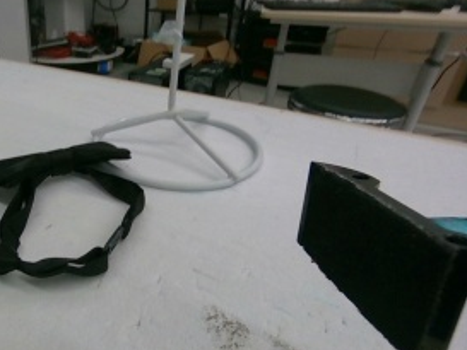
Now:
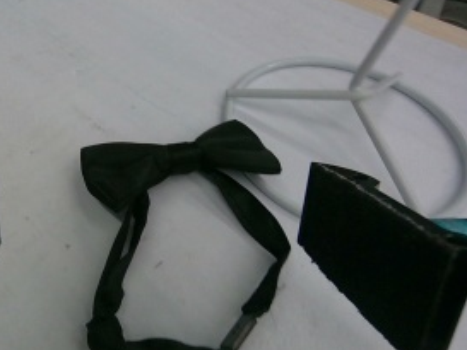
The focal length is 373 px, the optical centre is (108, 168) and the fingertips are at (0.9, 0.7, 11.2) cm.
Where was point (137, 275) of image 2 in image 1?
[32, 234]
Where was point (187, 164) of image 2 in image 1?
[63, 163]
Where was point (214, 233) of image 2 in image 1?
[91, 204]
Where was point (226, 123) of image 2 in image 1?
[92, 143]
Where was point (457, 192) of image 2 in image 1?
[253, 162]
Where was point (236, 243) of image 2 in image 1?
[108, 206]
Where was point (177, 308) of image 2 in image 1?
[66, 247]
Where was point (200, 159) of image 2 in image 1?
[73, 157]
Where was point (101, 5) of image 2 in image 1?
out of view
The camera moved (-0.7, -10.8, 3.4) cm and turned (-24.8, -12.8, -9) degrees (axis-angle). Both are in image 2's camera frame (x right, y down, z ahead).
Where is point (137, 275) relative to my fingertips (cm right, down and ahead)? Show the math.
Same point in image 1: (32, 234)
Lens distortion: small
Without the rotation = (32, 234) rotated by (24.8, 12.8, 9) degrees = (120, 64)
Parallax in y = 64 - 275 = -211 px
Pixels from centre = 64 - 168 = -104 px
Depth = (focal length * move down - pixels from centre * move ahead) / parallax = (373 * (-10.8) - (-104) * 3.4) / (-211) = (-4028.4 - (-353.6)) / (-211) = -3674.8 / (-211) = 17.4 cm
Right of the camera = (x - centre x) * depth / focal length = (137 - 108) * 17.4 / 373 = 1.4 cm
Down from the camera = (y - centre y) * depth / focal length = (275 - 168) * 17.4 / 373 = 5.0 cm
From the fingertips = (right, down, depth) - fingertips = (1.4, 5.0, 17.4) - (0.9, 0.7, 11.2) = (0.5, 4.3, 6.2) cm
Between the fingers? no
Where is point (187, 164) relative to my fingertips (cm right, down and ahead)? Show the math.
Same point in image 1: (63, 163)
Lens distortion: small
Without the rotation = (63, 163) rotated by (24.8, 12.8, 9) degrees = (163, -11)
Parallax in y = -11 - 164 = -175 px
Pixels from centre = -11 - 168 = -179 px
Depth = (focal length * move down - pixels from centre * move ahead) / parallax = (373 * (-10.8) - (-179) * 3.4) / (-175) = (-4028.4 - (-608.6)) / (-175) = -3419.8 / (-175) = 19.5 cm
Right of the camera = (x - centre x) * depth / focal length = (187 - 108) * 19.5 / 373 = 4.1 cm
Down from the camera = (y - centre y) * depth / focal length = (164 - 168) * 19.5 / 373 = -0.2 cm
From the fingertips = (right, down, depth) - fingertips = (4.1, -0.2, 19.5) - (0.9, 0.7, 11.2) = (3.2, -0.9, 8.3) cm
Between the fingers? no
